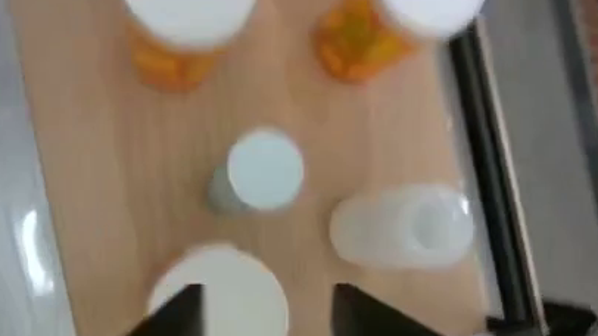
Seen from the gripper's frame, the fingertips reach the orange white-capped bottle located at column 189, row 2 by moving 2.5 cm to the left, 7.0 cm up and 7.0 cm forward.
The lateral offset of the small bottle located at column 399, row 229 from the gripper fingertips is 4.9 cm to the right.
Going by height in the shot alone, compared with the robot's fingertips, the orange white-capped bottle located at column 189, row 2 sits higher.
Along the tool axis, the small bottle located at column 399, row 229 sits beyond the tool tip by 6.7 cm.
